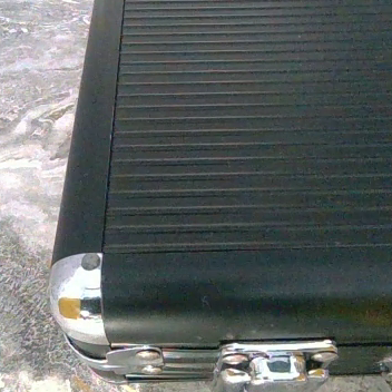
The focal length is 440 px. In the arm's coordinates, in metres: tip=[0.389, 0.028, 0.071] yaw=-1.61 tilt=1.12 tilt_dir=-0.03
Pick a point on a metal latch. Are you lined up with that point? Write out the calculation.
Metal latch: pixel (275, 364)
Where the gripper would land if it went straight down: (175, 366)
Offset right in the image ≈ 0.023 m
Offset up in the image ≈ 0.001 m
Image right, in the arm's axes = (cos(yaw), sin(yaw)) = (cos(-1.61), sin(-1.61)) = (-0.039, -0.999)
Image up, in the arm's axes = (-sin(yaw), cos(yaw)) = (0.999, -0.039)
Move = offset right × image right + offset up × image up = 0.023 × (-0.039, -0.999) + 0.001 × (0.999, -0.039) = (0.000, -0.023) m
Target = tip + move = (0.389, 0.028) + (0.000, -0.023) = (0.389, 0.005) m
Length of the move = √(0.000² + (-0.023)²) = 0.023 m
Lined up (within 0.02 m)? 0.023 ≥ 0.02, so no
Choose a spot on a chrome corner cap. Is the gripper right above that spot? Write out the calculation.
Chrome corner cap: pixel (77, 300)
Where the gripper would land if it went straight down: (175, 366)
Offset right in the image ≈ -0.020 m
Offset up in the image ≈ 0.010 m
Image right, in the arm's axes = (cos(yaw), sin(yaw)) = (cos(-1.61), sin(-1.61)) = (-0.039, -0.999)
Image up, in the arm's axes = (-sin(yaw), cos(yaw)) = (0.999, -0.039)
Move = offset right × image right + offset up × image up = -0.020 × (-0.039, -0.999) + 0.010 × (0.999, -0.039) = (0.011, 0.020) m
Target = tip + move = (0.389, 0.028) + (0.011, 0.020) = (0.400, 0.048) m
Length of the move = √(0.011² + 0.020²) = 0.023 m
Lined up (within 0.02 m)? 0.023 ≥ 0.02, so no
